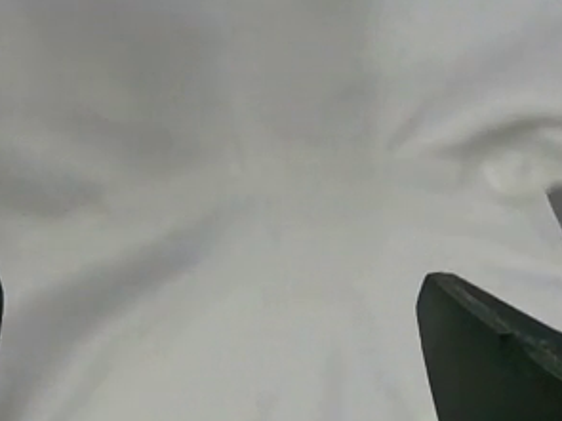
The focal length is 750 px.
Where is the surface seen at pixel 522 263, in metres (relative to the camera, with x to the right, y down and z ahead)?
(0.084, 0.018, 0.265)

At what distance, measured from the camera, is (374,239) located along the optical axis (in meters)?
0.252

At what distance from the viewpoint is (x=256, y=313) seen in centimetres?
25.8

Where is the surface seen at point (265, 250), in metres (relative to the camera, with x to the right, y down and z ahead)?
(-0.005, 0.013, 0.248)

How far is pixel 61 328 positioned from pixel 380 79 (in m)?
0.133

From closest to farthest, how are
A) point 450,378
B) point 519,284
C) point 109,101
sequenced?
1. point 450,378
2. point 109,101
3. point 519,284

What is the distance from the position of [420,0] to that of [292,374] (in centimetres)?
13.6

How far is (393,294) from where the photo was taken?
0.263m

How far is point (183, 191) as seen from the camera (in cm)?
23.4

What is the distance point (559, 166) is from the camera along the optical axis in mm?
251

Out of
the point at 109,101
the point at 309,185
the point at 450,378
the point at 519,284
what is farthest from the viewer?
the point at 519,284

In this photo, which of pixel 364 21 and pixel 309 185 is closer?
pixel 364 21

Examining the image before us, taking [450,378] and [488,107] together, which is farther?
[488,107]

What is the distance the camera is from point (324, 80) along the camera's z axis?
226mm

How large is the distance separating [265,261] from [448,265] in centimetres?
6.4

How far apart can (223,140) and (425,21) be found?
0.069 m

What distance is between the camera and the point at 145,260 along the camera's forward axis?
243 mm

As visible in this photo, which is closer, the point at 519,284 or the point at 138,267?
the point at 138,267

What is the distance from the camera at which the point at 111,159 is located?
226 millimetres

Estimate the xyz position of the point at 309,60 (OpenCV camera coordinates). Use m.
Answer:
(0.008, -0.045, 0.223)

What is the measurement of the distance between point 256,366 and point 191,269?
0.047 metres

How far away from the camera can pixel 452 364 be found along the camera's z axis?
0.133 m

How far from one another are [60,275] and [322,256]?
0.087 m
